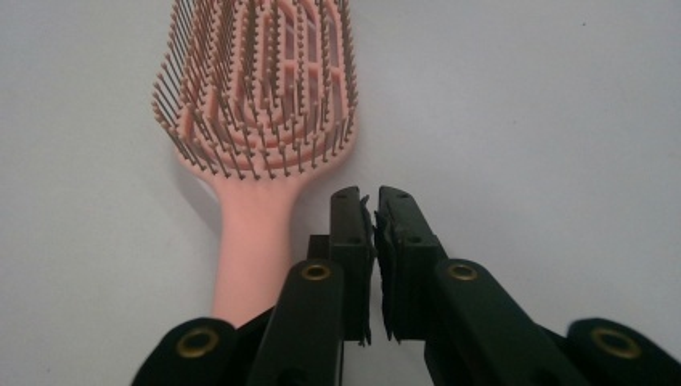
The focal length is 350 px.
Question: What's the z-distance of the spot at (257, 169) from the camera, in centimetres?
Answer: 11.9 centimetres.

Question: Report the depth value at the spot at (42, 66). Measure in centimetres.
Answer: 15.3 centimetres.

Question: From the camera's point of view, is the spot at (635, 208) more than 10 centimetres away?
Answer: Yes.

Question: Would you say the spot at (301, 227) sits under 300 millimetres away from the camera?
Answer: Yes.

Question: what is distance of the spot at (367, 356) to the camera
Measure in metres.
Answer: 0.114 metres.

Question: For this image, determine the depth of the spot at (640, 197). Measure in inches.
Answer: 5.7 inches.

